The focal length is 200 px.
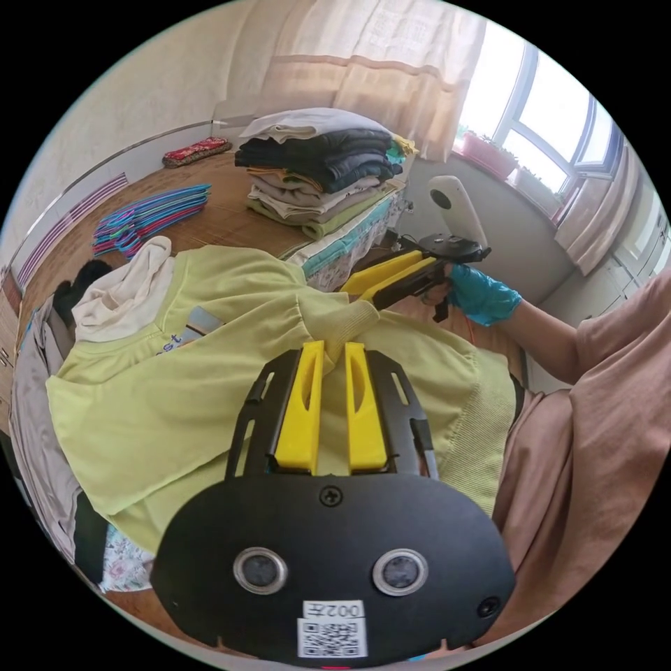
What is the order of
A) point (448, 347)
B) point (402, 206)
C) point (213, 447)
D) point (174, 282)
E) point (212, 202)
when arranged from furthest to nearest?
point (402, 206)
point (212, 202)
point (174, 282)
point (448, 347)
point (213, 447)

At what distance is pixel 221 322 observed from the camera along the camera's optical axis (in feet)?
0.921

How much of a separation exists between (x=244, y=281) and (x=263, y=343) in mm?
154

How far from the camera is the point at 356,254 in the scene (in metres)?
0.816

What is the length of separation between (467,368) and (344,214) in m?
0.609

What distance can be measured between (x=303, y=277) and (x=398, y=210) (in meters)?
1.221

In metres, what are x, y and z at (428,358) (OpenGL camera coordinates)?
(0.111, -0.021, -0.229)

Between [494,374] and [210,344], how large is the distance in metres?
0.410

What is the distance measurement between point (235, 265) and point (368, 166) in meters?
0.473

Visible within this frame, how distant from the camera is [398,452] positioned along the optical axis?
6.1 centimetres

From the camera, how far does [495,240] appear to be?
1.183m

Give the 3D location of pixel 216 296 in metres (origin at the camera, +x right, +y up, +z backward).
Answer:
(-0.224, 0.082, -0.315)

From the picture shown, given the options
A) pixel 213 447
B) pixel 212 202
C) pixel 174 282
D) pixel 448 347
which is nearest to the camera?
pixel 213 447

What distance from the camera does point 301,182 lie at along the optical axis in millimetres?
414

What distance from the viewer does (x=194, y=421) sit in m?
0.200

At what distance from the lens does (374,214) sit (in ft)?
2.612

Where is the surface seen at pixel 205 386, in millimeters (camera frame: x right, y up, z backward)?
(-178, -60, -224)

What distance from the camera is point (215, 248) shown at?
1.209 feet

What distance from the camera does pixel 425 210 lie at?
1328mm

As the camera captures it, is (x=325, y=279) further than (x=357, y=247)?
No

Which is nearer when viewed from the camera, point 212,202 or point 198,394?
point 198,394

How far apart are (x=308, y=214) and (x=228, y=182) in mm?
715

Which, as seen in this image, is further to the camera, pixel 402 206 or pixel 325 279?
pixel 402 206
